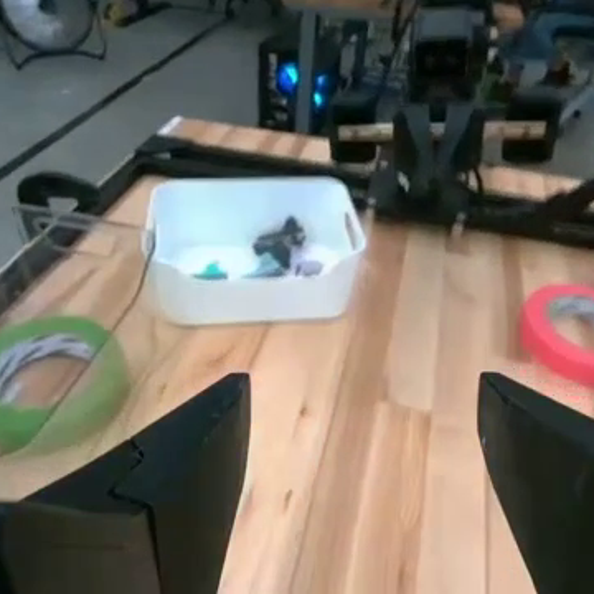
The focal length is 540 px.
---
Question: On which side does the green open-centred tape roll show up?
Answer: left

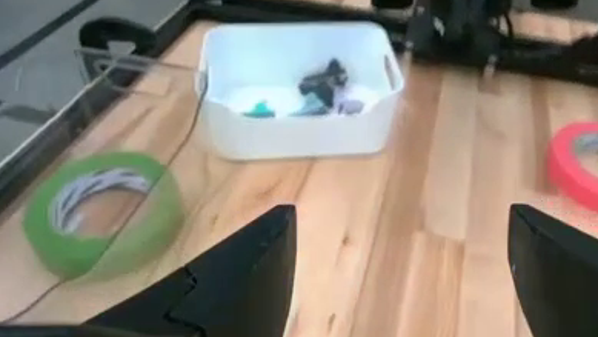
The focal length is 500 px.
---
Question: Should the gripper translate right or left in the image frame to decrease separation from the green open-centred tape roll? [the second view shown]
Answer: left

